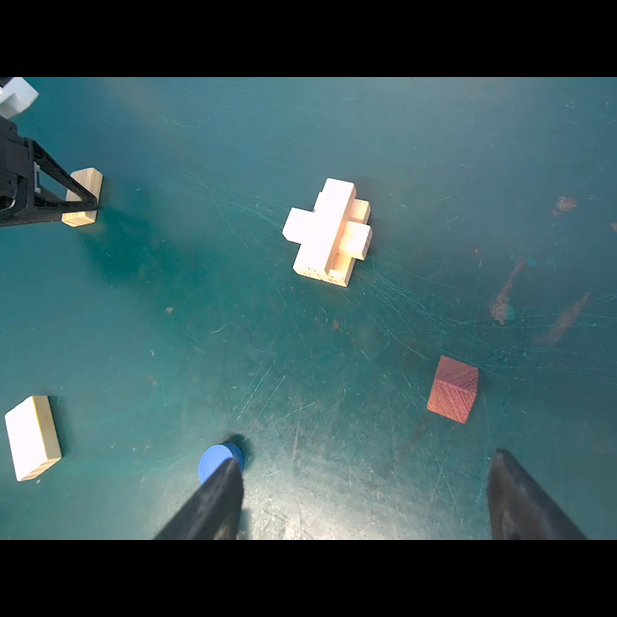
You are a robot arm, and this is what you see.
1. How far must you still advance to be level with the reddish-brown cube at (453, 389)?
0.117 m
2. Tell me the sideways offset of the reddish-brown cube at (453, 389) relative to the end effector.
right: 0.075 m
